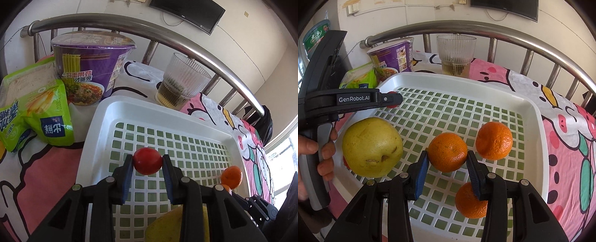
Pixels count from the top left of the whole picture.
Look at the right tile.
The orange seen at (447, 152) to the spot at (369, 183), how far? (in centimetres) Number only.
7.3
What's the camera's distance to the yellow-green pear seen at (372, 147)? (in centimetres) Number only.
8.3
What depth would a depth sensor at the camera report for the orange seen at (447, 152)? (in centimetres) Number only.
10.4
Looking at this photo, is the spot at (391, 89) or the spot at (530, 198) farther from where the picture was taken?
spot at (391, 89)
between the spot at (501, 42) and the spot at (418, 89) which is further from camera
spot at (501, 42)
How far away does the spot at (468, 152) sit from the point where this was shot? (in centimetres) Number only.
11.3
